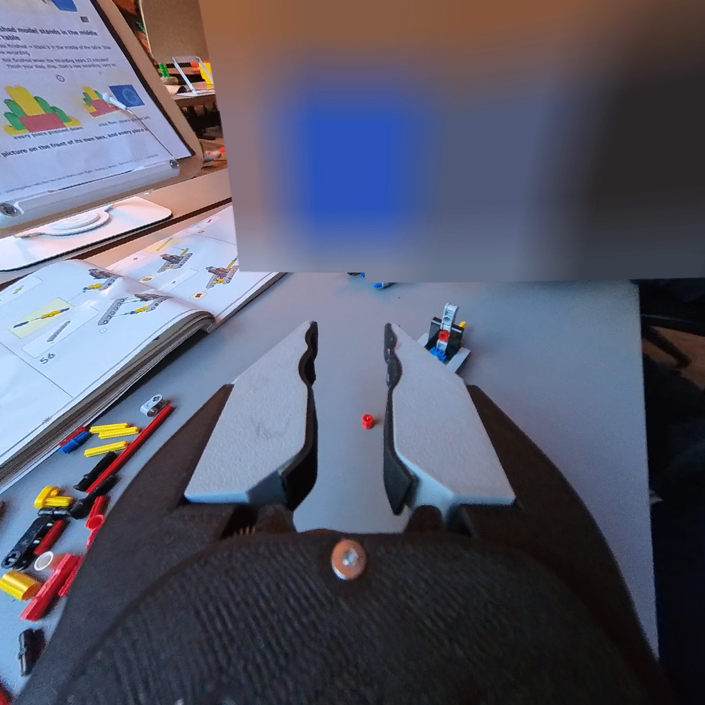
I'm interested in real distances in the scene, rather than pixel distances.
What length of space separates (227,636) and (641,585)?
196 mm

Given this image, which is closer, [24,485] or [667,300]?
[24,485]

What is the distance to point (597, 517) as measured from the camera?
16.2 centimetres

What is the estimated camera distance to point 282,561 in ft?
0.162

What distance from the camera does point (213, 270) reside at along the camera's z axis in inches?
13.25

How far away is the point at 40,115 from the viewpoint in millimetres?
318

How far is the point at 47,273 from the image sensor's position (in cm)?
29.5

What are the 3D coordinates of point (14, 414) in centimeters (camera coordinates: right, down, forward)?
(-22.6, 4.2, 19.8)

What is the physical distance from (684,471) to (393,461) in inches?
11.03

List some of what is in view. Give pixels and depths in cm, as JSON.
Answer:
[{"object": "grey table", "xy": [534, 400], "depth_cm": 21.5}, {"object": "small red plastic bush", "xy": [367, 420], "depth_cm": 20.1}]

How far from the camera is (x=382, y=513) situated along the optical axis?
16.4 centimetres

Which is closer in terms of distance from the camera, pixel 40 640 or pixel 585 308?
pixel 40 640

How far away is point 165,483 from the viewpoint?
0.065 m

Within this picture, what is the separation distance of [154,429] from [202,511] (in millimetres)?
175

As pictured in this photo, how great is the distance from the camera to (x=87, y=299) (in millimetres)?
274

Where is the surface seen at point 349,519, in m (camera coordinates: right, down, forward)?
(-0.002, 0.091, 0.162)

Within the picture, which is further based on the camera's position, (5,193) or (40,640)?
(5,193)

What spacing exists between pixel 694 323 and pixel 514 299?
7.92 inches
